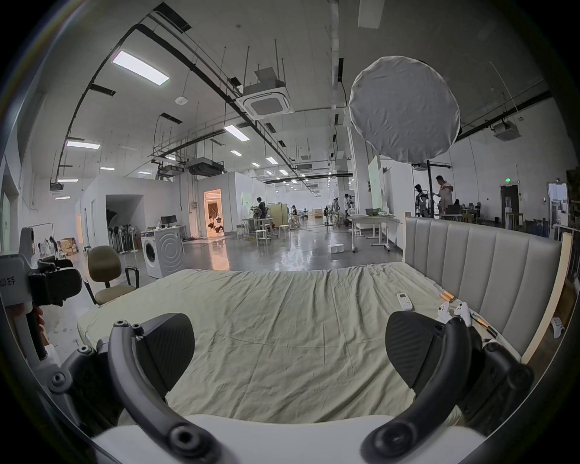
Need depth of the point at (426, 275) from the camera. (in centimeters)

79.7 centimeters.

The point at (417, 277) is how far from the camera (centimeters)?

82.6 centimeters.

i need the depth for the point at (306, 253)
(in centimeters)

377.4 centimeters.

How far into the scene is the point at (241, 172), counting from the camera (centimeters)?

799.4 centimeters.

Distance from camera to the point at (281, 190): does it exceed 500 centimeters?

Yes.

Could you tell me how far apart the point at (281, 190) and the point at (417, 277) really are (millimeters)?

7600 millimeters.

